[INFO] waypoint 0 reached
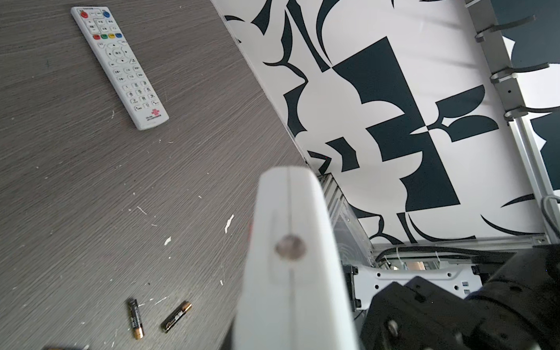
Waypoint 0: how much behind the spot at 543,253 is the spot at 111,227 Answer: 6.9 inches
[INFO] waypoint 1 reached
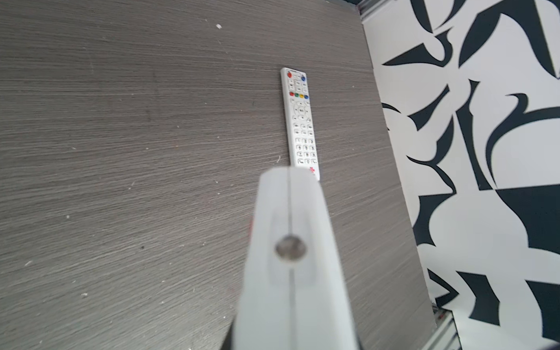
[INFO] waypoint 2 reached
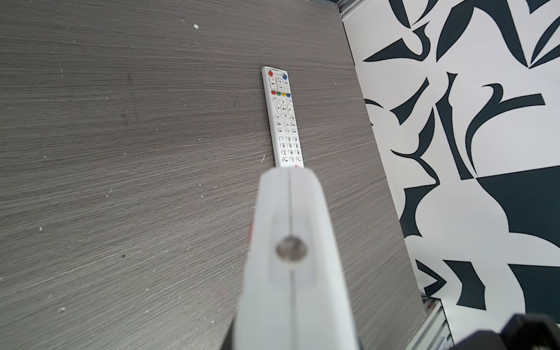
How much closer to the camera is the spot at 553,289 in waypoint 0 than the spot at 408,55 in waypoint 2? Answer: 16.5 inches
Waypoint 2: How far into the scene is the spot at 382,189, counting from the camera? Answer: 23.7 inches
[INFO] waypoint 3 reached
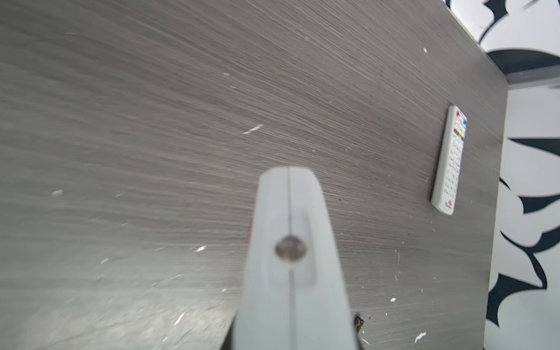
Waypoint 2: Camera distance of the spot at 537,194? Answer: 18.6 inches
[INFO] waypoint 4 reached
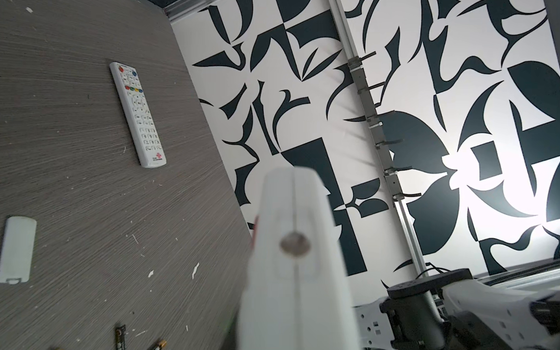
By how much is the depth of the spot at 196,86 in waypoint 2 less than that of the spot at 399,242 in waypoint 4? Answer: 17.9 inches
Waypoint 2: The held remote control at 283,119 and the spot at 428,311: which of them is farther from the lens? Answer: The spot at 428,311
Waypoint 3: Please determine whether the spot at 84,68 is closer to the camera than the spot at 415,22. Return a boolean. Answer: True
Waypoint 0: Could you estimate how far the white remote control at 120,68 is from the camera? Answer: 15.2 inches
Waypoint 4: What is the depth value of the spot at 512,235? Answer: 30.0 inches
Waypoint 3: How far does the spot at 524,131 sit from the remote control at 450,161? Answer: 16.1 inches
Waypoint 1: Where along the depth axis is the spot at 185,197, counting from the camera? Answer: 13.2 inches
